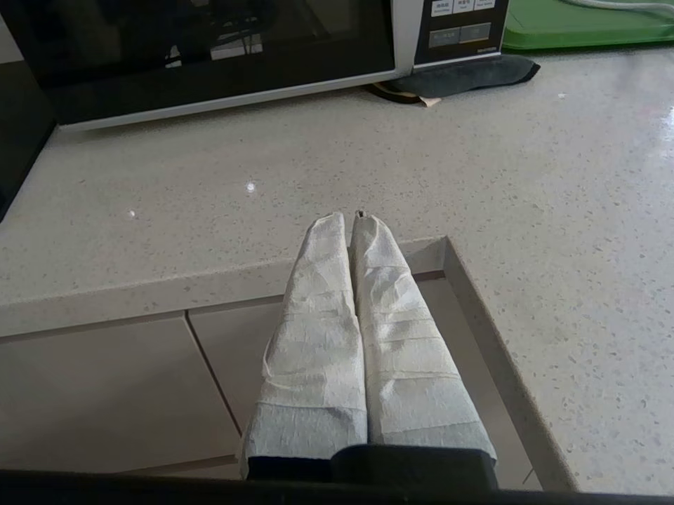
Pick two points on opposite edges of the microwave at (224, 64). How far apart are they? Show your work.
Real size: about 42.2 cm
Opposite edges: (28, 64), (443, 64)
Size in pixels = 443 - 28 = 415 px
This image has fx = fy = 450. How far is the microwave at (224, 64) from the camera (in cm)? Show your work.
Depth = focal length * real size / size in pixels = 450 * 42.2 / 415 = 45.8 cm
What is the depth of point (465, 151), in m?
0.423
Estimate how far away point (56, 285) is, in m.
0.358
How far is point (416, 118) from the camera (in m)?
0.478
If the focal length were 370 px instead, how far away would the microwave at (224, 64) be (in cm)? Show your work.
Depth = focal length * real size / size in pixels = 370 * 42.2 / 415 = 37.6 cm
